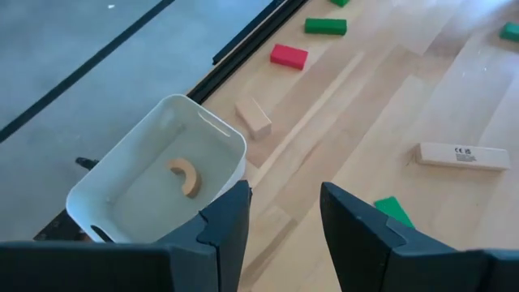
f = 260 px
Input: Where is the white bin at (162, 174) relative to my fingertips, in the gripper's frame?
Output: Left by 160 mm, down by 115 mm, forward by 259 mm
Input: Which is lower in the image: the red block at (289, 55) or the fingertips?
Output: The fingertips
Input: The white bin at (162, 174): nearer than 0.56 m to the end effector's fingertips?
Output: Yes
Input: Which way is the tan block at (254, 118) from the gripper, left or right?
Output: Left
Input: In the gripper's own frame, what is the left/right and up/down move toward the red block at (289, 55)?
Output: Right by 36 mm, up by 53 mm
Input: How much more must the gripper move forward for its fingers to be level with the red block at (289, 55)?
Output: 389 mm
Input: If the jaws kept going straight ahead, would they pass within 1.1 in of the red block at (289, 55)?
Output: No
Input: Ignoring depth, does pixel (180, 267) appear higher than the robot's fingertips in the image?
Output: No
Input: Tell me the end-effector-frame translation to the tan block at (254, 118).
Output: Left by 23 mm, down by 37 mm, forward by 291 mm
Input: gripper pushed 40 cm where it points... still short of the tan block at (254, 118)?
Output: No
